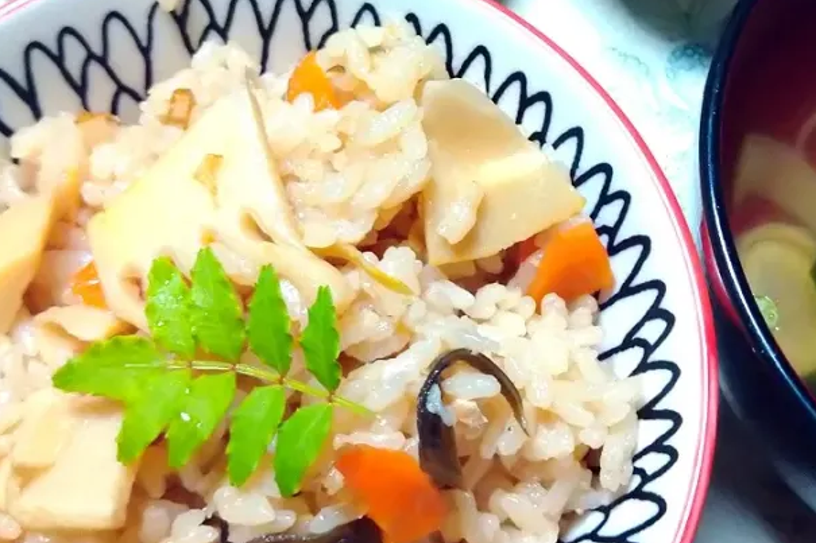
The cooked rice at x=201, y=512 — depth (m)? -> 0.271 m.
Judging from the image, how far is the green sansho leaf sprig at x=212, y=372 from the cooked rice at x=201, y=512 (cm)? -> 2.1 cm.
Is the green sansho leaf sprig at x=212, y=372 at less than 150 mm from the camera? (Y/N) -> N.
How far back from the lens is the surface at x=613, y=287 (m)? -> 0.297 m.
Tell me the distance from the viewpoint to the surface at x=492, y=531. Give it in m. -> 0.277 m.
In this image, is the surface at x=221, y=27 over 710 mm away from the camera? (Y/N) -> N.
